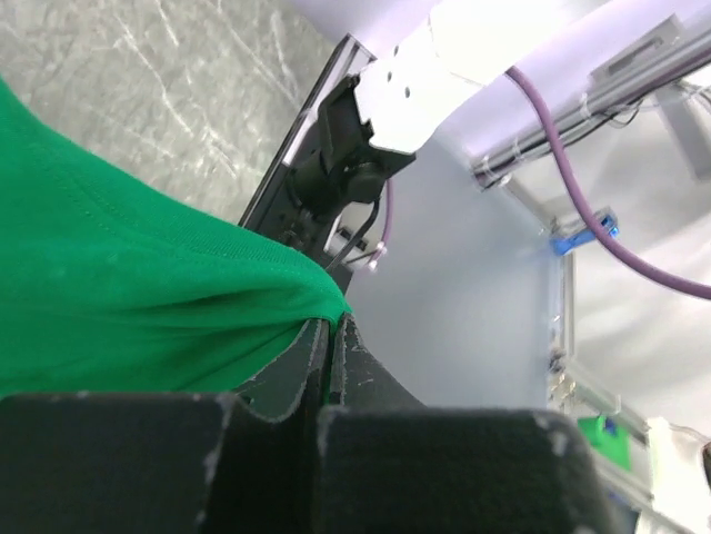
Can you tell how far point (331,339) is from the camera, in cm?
Maybe 11.8 centimetres.
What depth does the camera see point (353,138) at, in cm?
Depth: 34.5 centimetres.
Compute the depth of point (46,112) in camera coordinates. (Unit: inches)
Maybe 13.4 inches.
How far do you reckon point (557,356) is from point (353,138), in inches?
About 21.6 inches.
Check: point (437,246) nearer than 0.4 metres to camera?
nope
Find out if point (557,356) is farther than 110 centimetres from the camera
nope
